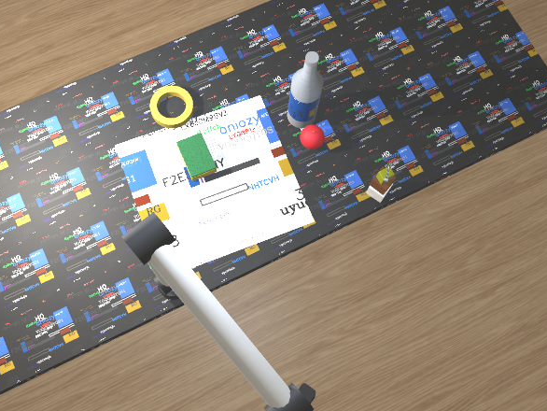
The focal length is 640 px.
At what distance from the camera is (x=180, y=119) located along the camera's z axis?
5.479 feet

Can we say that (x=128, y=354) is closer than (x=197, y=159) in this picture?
No

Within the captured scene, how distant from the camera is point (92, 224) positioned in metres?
1.604

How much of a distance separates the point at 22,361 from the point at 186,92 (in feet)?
2.555

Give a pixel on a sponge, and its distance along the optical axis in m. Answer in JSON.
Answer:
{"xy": [196, 156], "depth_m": 1.633}

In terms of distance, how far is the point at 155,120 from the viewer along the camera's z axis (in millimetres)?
1680

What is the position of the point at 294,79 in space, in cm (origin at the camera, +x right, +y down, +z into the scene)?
(5.0, -29.7, 152.2)

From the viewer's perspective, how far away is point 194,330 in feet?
8.026

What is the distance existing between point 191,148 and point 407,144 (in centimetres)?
56.7

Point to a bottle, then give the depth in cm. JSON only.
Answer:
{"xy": [305, 92], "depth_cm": 151.8}

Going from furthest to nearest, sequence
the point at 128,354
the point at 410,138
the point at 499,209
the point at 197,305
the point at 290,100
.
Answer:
the point at 499,209 → the point at 128,354 → the point at 410,138 → the point at 290,100 → the point at 197,305

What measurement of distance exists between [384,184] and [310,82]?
0.308 meters

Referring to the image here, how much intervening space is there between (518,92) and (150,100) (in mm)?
995

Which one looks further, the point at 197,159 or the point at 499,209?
the point at 499,209

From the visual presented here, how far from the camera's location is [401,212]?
8.583 ft

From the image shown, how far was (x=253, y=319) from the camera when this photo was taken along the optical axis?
8.091ft

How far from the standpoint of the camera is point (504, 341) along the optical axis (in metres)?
2.480

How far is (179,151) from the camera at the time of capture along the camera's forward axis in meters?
1.666

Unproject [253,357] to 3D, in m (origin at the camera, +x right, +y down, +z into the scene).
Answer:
(-0.030, 0.227, 0.961)
